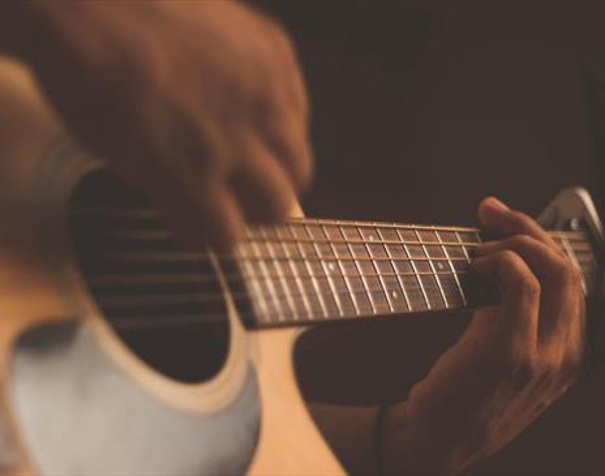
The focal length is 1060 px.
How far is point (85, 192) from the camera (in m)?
0.441
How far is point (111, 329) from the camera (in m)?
0.429
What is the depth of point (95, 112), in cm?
38.1
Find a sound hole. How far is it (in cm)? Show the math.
Position in the image: (149, 281)
Opposite edges: (81, 181), (214, 374)
Apparent size = sqrt((214 - 81)^2 + (374 - 181)^2) = 234 px
True size: about 10.0 cm
Depth = focal length * true size / apparent size = 1060 * 10.0 / 234 = 45.3 cm
